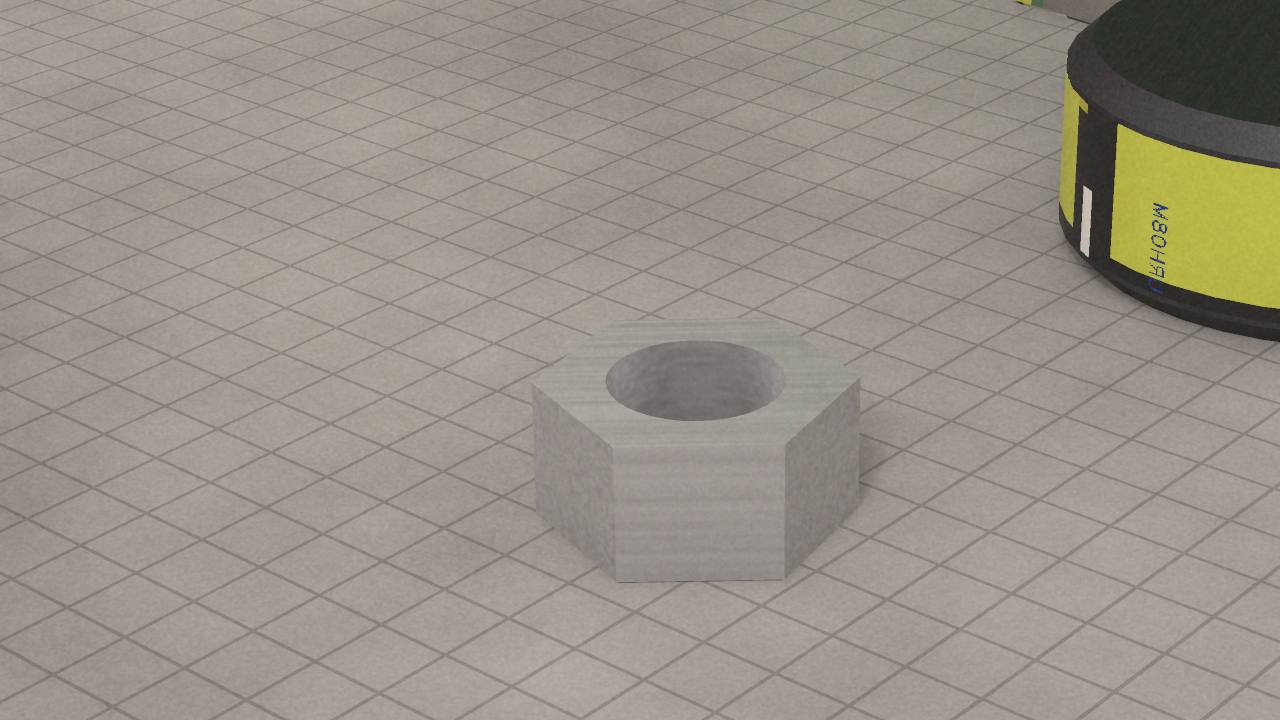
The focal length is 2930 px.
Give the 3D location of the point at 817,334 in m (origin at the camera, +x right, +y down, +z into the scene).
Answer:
(0.028, -0.004, 0.454)

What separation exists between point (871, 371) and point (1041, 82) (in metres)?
0.128

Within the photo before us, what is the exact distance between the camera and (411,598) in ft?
1.262

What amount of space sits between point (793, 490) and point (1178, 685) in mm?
56

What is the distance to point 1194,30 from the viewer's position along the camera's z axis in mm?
473

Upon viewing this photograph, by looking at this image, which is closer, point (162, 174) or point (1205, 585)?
point (1205, 585)

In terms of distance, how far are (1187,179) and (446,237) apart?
0.125 m

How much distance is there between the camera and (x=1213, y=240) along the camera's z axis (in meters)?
0.443

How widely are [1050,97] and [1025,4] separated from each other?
0.051 m

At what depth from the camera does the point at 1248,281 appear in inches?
17.42

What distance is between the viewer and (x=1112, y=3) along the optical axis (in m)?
0.572

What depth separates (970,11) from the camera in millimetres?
587

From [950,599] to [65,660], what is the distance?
0.374 feet

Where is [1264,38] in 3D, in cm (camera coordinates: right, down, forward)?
(10.0, -5.1, 46.9)

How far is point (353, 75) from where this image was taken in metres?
0.561

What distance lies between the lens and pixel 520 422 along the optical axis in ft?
1.409

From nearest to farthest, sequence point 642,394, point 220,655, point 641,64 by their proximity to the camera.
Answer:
point 220,655 → point 642,394 → point 641,64

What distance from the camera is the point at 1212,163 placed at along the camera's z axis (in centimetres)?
43.8

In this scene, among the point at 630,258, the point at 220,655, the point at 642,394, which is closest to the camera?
the point at 220,655

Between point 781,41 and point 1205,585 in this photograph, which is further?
point 781,41

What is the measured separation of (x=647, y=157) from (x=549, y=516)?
0.440ft

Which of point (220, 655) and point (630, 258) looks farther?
point (630, 258)

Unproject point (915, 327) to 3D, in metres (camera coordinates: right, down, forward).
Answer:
(0.043, -0.005, 0.456)
